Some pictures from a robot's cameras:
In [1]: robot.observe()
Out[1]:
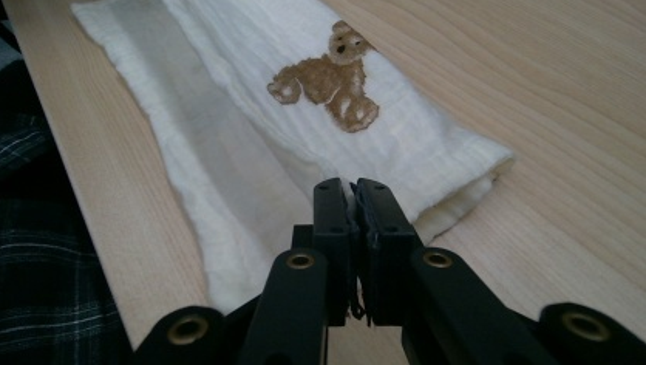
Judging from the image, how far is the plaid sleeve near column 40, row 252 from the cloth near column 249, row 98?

around 168 millimeters

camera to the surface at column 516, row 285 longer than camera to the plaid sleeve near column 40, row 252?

no

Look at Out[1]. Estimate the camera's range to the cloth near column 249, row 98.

around 192 millimeters

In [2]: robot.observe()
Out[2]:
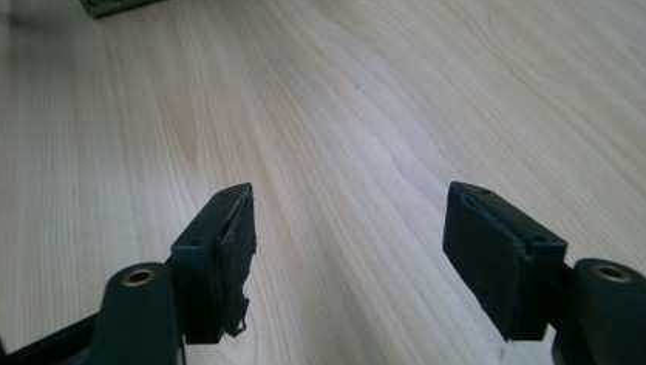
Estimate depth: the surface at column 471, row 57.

around 230 millimeters

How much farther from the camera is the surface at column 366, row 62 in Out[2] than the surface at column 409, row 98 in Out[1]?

53 millimeters

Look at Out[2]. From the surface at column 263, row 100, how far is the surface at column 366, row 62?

around 76 millimeters

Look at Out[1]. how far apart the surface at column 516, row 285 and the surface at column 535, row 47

around 157 millimeters

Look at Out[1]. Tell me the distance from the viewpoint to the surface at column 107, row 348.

around 201 millimeters

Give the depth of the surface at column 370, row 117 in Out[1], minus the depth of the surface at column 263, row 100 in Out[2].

-41 millimeters

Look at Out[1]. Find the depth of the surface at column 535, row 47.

around 211 millimeters

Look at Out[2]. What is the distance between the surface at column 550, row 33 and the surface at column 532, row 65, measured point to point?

around 39 millimeters

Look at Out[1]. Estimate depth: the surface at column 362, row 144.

around 170 millimeters

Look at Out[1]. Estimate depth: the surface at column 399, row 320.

around 74 millimeters

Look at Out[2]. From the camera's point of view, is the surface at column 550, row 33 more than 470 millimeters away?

no

